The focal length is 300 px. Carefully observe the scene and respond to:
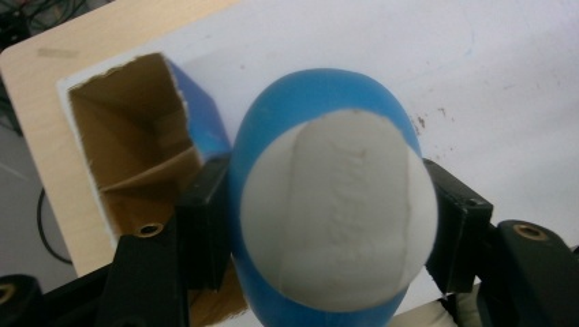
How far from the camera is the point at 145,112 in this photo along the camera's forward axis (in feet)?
1.26

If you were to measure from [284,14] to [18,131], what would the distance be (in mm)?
1242

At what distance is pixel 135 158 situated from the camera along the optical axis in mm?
347

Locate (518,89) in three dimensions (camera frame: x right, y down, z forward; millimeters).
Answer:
(318, -104, 410)

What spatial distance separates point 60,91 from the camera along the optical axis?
45.2cm

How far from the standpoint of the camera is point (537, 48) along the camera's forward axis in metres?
0.41

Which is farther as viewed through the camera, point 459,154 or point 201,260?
point 459,154

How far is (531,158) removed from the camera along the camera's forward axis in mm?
406

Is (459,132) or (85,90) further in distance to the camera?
(459,132)

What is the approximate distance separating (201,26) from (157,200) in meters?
0.26

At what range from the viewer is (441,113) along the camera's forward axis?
16.30 inches

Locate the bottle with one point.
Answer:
[335,210]

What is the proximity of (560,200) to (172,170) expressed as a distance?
0.50 metres

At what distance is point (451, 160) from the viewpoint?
41.2 centimetres

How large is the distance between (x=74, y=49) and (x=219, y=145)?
31.5cm

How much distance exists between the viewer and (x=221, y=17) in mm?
434

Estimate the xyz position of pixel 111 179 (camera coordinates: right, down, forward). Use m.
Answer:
(-0.175, 0.015, 0.289)

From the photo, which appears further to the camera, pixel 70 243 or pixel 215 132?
pixel 70 243
